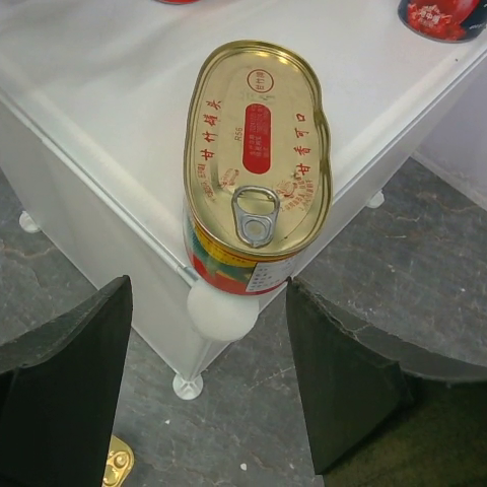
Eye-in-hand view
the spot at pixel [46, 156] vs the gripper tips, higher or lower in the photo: Higher.
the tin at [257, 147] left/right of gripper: Right.
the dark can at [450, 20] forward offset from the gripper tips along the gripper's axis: 25 centimetres.
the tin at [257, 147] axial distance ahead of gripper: 8 centimetres.
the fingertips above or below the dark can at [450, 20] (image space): Below.
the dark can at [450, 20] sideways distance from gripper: Right: 19 centimetres.
